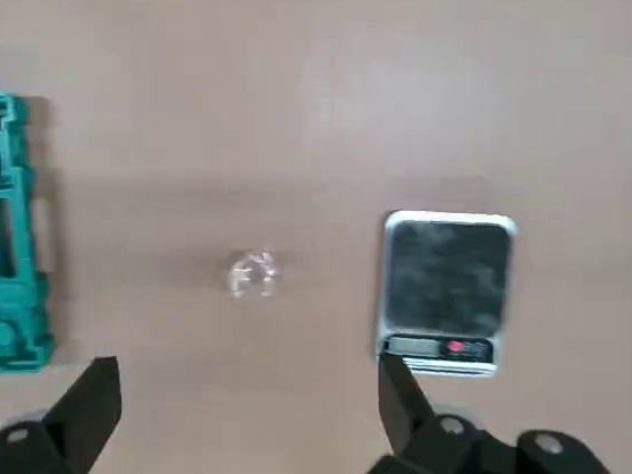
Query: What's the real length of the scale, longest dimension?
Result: I make the scale about 20.2 cm.
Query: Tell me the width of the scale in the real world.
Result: Just about 14.1 cm.
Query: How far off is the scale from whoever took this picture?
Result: Around 50.8 cm.
